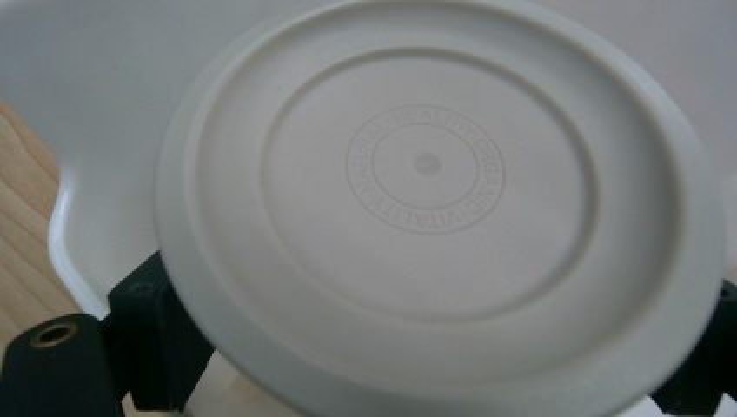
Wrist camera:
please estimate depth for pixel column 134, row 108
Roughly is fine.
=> 0.10 m
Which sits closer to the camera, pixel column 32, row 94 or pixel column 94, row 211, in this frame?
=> Pixel column 32, row 94
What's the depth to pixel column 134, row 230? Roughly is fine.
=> 0.12 m
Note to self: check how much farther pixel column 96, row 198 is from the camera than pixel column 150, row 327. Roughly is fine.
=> 0.03 m
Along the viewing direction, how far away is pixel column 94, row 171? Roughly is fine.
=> 0.10 m
